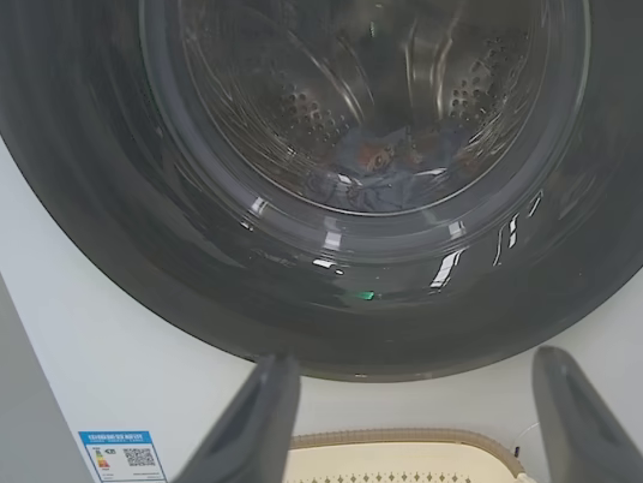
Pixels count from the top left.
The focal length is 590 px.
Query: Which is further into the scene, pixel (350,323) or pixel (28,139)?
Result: pixel (350,323)
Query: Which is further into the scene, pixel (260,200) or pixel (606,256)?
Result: pixel (260,200)
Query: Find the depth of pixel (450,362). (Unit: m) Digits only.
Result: 0.442
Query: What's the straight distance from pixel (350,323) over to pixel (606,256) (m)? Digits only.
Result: 0.191
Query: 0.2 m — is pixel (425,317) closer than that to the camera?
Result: no
